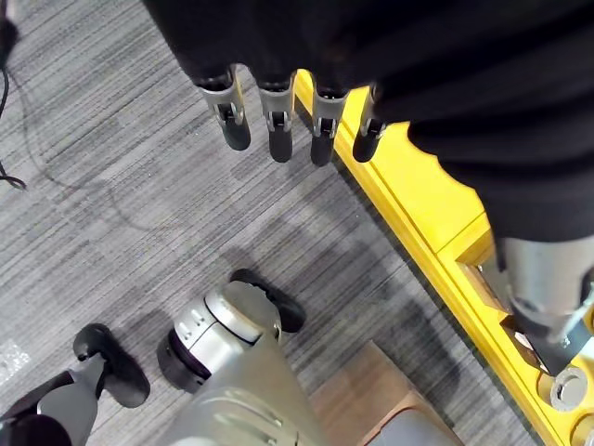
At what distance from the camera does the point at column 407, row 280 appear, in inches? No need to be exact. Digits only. 27
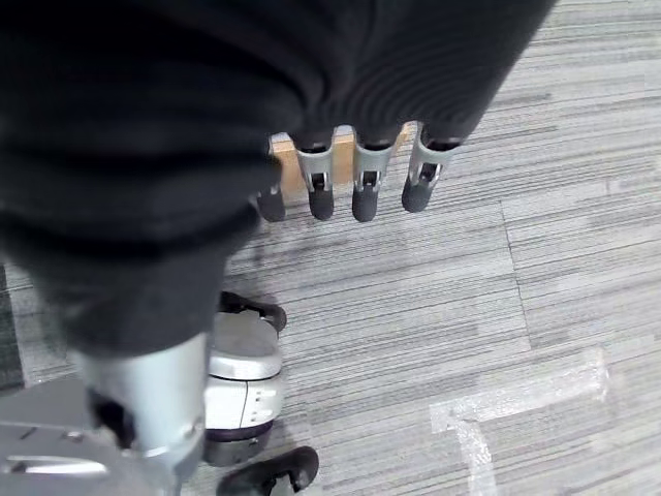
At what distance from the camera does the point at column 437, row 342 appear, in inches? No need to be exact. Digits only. 23
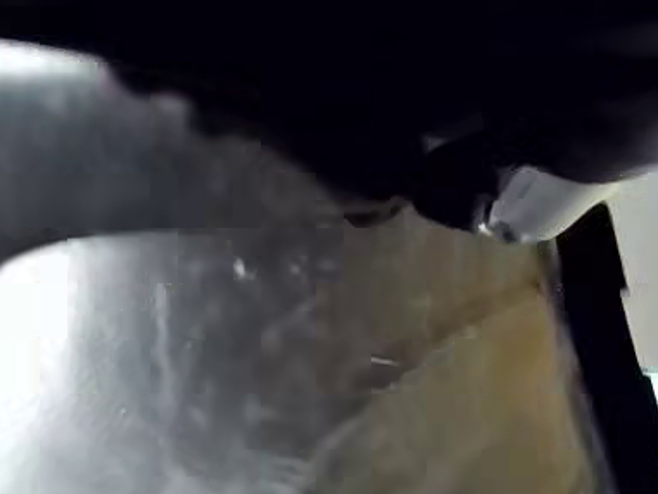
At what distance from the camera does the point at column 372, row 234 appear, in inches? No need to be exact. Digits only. 4
